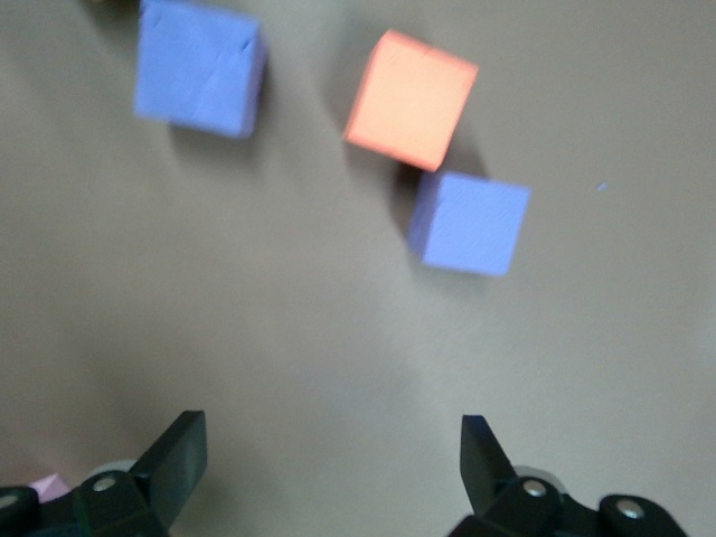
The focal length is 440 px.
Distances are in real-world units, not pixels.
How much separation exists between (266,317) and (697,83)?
0.380m

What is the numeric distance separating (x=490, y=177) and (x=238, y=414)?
28.4 centimetres

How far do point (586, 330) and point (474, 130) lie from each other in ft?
0.673

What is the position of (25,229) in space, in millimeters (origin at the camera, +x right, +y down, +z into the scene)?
(-240, -31, 307)

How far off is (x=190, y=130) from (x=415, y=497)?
378 mm

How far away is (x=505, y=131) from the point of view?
1.067ft

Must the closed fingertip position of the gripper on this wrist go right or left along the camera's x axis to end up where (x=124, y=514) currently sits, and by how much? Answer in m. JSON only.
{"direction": "left", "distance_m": 0.039}

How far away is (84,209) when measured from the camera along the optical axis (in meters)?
0.308

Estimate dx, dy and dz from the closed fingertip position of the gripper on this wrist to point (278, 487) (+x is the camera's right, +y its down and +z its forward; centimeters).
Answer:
(-6.6, 13.4, 23.0)

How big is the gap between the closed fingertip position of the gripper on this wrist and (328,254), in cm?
19.0

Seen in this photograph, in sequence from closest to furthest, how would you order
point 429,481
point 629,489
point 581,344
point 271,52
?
point 271,52
point 581,344
point 429,481
point 629,489

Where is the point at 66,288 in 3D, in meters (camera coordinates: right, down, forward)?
(-0.221, 0.011, 0.322)

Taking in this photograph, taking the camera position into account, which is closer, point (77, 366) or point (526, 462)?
point (77, 366)

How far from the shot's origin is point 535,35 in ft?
1.010

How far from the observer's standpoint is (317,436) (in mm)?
384

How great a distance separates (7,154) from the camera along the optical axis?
29.2cm

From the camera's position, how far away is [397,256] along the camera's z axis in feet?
1.130

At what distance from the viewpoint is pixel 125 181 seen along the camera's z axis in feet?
1.003

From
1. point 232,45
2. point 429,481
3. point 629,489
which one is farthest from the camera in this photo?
point 629,489

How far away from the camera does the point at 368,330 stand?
1.180ft

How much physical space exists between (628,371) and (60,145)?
50.1cm

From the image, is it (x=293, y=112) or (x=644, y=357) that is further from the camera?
(x=644, y=357)

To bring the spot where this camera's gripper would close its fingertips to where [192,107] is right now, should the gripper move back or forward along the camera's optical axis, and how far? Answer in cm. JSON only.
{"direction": "forward", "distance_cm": 8.0}

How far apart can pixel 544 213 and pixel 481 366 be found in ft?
0.463

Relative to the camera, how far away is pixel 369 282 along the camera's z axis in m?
0.348

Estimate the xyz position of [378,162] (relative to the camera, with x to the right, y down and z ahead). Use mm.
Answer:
(13, -82, 322)

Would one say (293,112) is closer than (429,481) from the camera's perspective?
Yes
